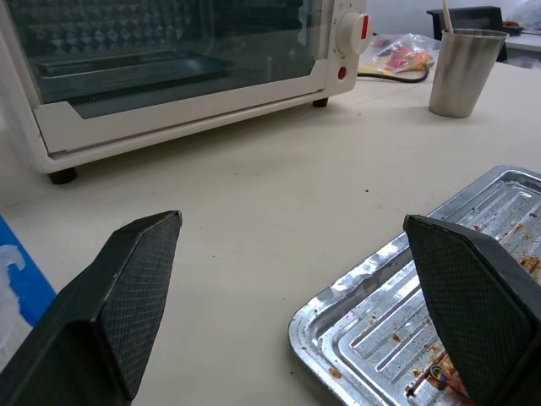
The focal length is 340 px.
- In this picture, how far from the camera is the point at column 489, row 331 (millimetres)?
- Around 64 millimetres
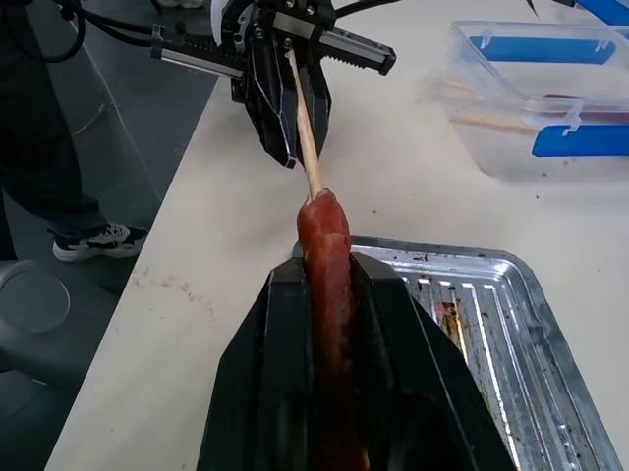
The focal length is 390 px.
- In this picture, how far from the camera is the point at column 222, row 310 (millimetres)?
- Around 196 millimetres
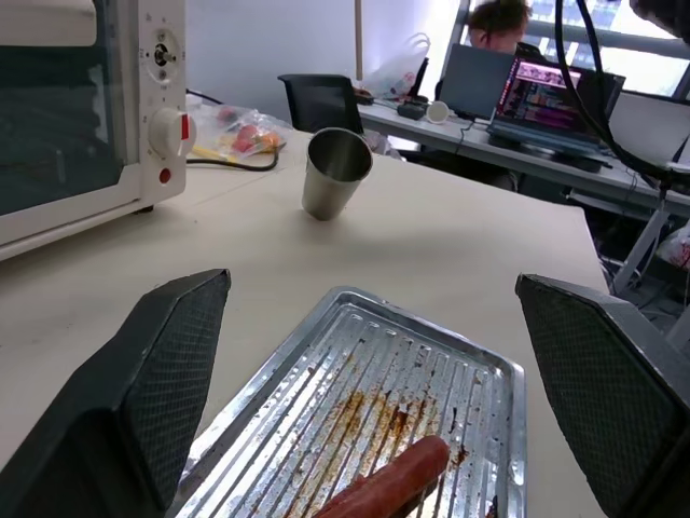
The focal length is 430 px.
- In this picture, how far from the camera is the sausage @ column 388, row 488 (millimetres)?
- Around 187 millimetres
